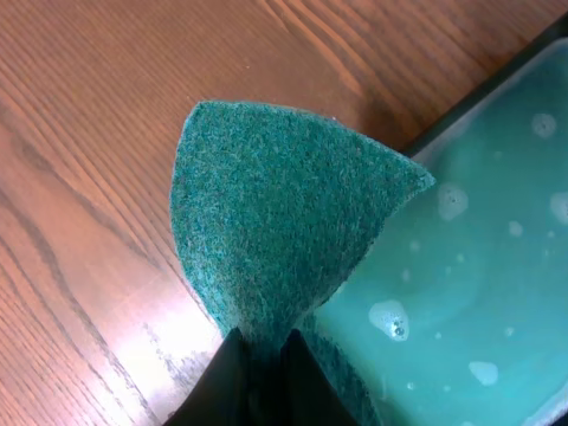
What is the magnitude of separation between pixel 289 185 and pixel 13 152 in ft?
0.911

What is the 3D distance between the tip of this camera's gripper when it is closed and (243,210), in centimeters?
3.5

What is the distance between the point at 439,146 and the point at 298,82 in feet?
0.335

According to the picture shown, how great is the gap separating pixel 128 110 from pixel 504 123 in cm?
25.5

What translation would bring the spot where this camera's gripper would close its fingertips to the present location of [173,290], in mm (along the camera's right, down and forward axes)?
(-72, 20, 170)

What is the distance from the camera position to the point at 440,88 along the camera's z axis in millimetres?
257

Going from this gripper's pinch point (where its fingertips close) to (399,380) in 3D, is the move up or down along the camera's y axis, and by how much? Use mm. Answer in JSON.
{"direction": "down", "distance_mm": 71}

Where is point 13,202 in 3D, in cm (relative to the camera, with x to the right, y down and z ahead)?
(-20.4, -0.8, 27.8)

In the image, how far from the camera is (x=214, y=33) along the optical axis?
273 mm

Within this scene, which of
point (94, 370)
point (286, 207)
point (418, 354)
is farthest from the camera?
point (94, 370)

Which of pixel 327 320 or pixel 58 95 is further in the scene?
pixel 58 95

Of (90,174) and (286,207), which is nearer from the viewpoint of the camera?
(286,207)

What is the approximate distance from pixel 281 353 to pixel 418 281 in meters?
0.184

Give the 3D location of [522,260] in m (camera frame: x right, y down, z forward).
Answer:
(0.146, 0.030, 0.242)

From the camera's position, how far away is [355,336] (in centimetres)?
24.7

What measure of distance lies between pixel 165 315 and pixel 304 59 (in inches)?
7.96

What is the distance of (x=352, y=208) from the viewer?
4.01 inches

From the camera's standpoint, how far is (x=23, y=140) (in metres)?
0.280

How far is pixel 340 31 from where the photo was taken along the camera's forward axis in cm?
26.5

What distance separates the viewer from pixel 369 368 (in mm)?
246

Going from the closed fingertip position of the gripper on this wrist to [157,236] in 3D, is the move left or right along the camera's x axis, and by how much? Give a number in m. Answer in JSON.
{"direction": "left", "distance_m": 0.083}

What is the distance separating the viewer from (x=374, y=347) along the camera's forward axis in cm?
24.6

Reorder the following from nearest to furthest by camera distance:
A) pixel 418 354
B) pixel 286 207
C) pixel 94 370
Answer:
pixel 286 207
pixel 418 354
pixel 94 370

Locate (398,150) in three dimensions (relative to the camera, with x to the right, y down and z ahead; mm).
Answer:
(75, -41, 257)

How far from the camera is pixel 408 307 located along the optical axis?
0.246m

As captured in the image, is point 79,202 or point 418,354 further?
point 79,202

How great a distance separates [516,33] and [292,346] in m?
0.271
